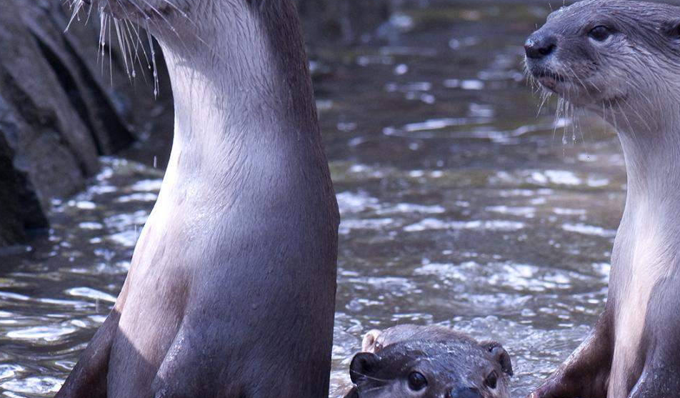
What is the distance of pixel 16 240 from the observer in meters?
12.2

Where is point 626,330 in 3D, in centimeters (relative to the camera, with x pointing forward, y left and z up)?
(794, -81, -37)

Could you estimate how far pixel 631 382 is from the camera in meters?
7.80

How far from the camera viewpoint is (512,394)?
9.00 meters

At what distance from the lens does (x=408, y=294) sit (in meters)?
11.1

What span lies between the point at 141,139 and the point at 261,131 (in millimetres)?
9485

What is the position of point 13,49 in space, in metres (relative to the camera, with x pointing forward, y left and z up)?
(14.24, 1.64, 0.75)

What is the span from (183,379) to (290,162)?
0.66 meters

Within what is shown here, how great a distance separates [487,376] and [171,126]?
950cm

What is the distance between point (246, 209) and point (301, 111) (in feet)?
1.22

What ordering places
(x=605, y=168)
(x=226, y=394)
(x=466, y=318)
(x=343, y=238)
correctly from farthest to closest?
1. (x=605, y=168)
2. (x=343, y=238)
3. (x=466, y=318)
4. (x=226, y=394)

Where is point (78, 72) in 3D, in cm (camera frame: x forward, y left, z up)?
(1616, 150, 72)

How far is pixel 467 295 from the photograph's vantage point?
11110 millimetres

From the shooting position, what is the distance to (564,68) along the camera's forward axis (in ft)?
26.4

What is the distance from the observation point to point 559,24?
8.24m

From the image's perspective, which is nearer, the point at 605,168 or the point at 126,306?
the point at 126,306

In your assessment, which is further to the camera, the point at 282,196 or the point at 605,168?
the point at 605,168

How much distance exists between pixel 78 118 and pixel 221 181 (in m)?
8.26

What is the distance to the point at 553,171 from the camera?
15236 millimetres

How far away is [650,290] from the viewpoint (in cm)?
773

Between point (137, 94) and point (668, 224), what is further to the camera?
point (137, 94)

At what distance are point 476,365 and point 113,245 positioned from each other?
13.5 ft

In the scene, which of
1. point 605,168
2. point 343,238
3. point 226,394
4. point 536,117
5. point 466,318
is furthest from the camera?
point 536,117
